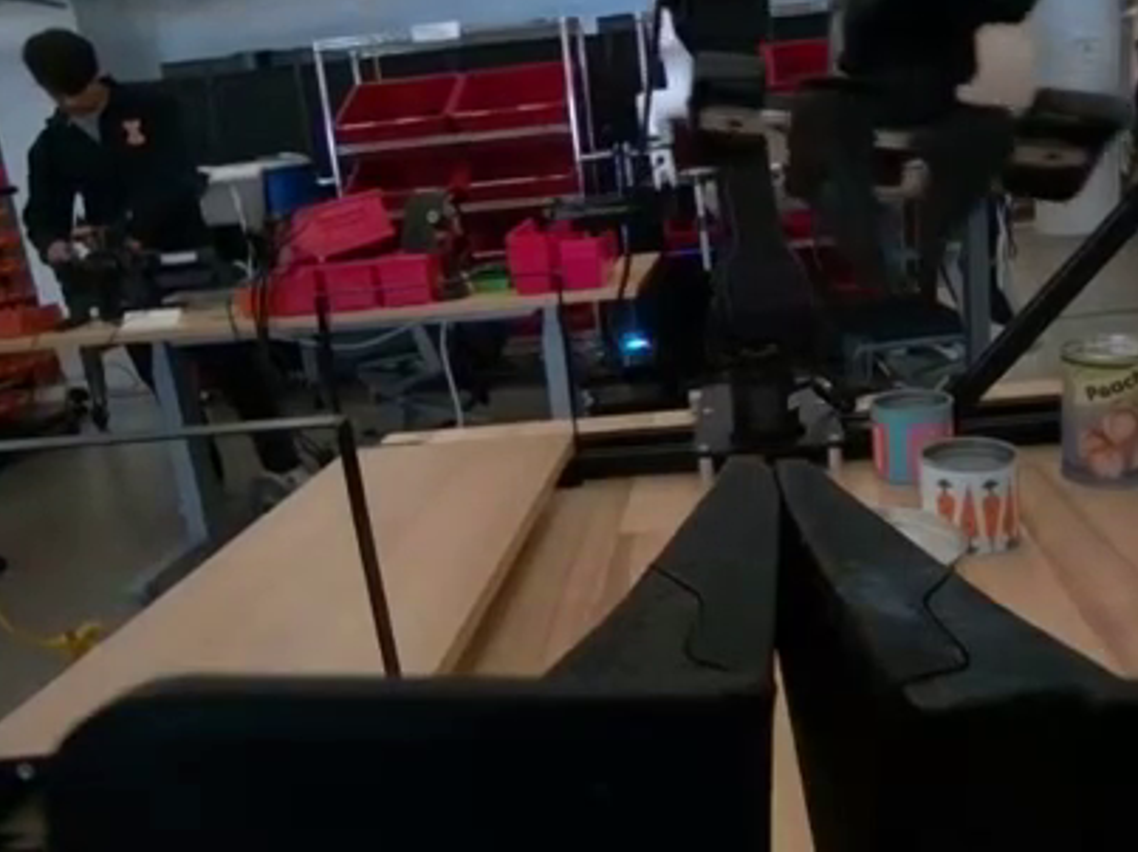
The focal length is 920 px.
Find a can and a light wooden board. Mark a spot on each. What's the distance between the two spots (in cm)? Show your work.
Can: pixel (1108, 362), depth ~ 64.8 cm
Light wooden board: pixel (266, 613), depth ~ 49.6 cm
Offset across the image ~ 54.3 cm
Depth offset = 64.8 - 49.6 = 15.2 cm
Straight-line distance = sqrt(offset across the image**2 + depth offset**2) = sqrt(54.3**2 + 15.2**2) = 56.4 cm
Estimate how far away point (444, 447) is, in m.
0.764
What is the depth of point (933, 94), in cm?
38.8
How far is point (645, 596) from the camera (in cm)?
7.1
